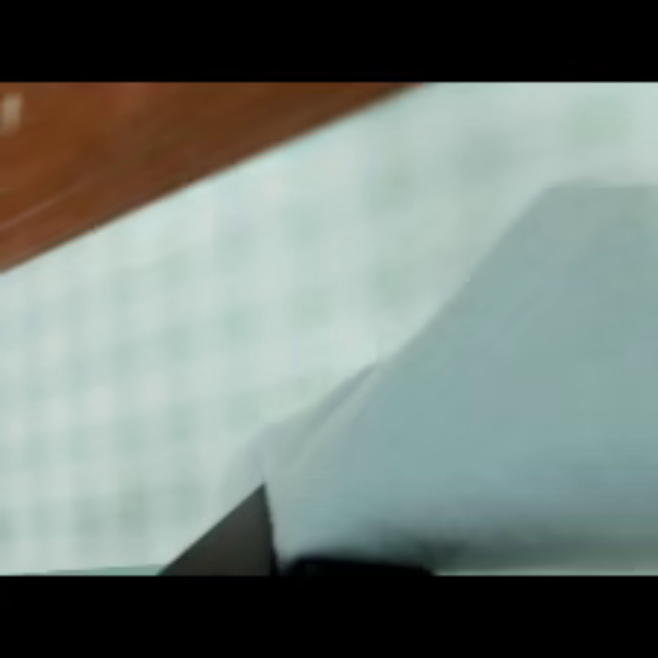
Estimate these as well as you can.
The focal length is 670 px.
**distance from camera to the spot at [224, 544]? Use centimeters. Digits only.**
14.4

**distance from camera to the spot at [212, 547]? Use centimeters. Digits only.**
14.4

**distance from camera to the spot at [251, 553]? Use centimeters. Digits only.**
14.0

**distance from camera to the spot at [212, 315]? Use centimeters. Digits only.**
61.7

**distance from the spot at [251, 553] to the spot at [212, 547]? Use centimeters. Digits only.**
0.9

